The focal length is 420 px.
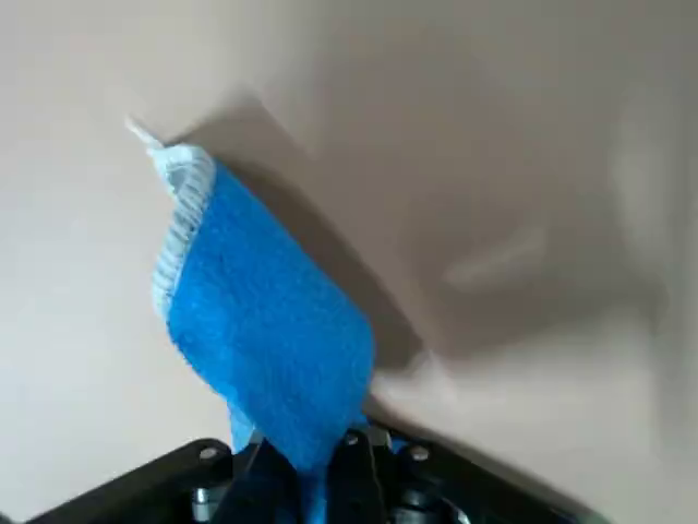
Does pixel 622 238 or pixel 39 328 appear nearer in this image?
pixel 622 238

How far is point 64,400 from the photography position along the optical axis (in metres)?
0.240

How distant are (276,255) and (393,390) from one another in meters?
0.073

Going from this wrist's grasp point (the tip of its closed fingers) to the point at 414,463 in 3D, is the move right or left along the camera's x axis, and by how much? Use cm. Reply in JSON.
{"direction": "right", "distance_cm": 2.3}

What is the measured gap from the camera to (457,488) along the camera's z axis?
90mm

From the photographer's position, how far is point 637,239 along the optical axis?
0.096 metres

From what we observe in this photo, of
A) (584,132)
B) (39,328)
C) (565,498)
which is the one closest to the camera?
(584,132)

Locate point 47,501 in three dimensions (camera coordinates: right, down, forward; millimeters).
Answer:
(-280, 216, 388)

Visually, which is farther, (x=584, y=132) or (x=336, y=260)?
(x=336, y=260)

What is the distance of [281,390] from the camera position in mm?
106

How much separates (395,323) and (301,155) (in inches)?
2.31

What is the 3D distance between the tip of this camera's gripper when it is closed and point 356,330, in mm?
52

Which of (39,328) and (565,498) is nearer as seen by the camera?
(565,498)

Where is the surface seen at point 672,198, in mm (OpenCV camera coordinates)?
(68, -15, 89)

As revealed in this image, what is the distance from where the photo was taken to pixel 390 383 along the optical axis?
151 mm

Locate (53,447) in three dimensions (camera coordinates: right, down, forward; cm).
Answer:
(-20.9, 12.6, 29.5)

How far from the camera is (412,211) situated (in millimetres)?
108

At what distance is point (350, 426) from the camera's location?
0.387 ft

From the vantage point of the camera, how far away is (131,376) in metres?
0.201

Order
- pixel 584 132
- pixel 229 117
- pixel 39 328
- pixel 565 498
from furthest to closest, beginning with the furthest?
pixel 39 328 → pixel 565 498 → pixel 229 117 → pixel 584 132

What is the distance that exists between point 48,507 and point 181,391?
336 millimetres

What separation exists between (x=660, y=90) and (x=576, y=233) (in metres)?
0.033

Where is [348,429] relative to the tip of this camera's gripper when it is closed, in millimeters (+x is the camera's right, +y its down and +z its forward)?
(8, -7, -41)

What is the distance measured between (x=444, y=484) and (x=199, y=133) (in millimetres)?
104

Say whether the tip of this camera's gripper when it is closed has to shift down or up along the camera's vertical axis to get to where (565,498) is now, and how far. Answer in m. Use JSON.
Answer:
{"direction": "down", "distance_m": 0.040}

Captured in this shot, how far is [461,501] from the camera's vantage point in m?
0.087
